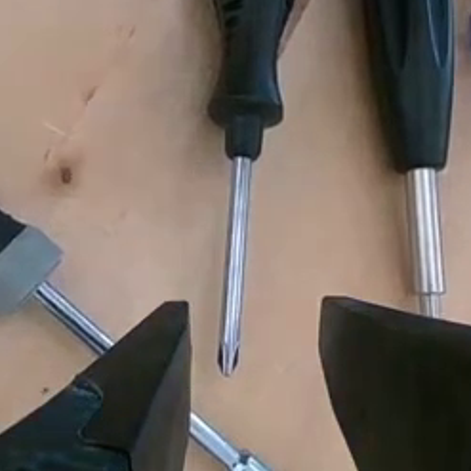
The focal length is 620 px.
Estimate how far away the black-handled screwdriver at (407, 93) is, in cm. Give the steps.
True size: about 2.4 cm
Edge pixels: (377, 96), (451, 91)
Apparent size = sqrt((451 - 377)^2 + (96 - 91)^2) = 74 px
Distance = focal length * true size / apparent size = 620 * 2.4 / 74 = 20.1 cm
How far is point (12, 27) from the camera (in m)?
0.174
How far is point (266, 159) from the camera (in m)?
0.196
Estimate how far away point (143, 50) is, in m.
0.188
